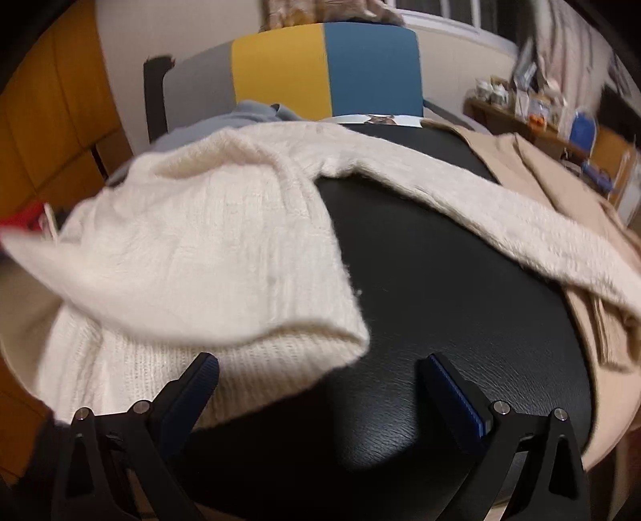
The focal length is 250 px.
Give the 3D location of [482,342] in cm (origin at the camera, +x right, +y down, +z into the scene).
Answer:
(9.2, 3.3, 11.5)

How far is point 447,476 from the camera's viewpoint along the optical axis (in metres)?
0.077

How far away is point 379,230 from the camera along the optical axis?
18.1cm

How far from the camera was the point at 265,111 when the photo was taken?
0.761 metres

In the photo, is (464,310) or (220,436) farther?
(464,310)

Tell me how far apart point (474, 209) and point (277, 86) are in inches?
39.22

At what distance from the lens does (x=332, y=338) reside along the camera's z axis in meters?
0.126

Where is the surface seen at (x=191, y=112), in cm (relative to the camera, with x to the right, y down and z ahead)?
(-56.3, -75.8, 82.6)

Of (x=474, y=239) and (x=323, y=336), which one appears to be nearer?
(x=323, y=336)

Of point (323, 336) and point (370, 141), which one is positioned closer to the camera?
point (323, 336)

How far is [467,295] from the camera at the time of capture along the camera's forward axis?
13.6cm

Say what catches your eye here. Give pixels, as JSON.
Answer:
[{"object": "white sweater", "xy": [208, 249]}]

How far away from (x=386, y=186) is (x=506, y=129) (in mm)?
1253

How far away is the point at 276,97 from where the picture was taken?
813 mm

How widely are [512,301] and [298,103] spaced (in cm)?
104.3

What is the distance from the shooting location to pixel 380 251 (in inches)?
6.58

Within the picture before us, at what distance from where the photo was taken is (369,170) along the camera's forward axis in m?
0.222

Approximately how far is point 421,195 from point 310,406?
18.5 centimetres
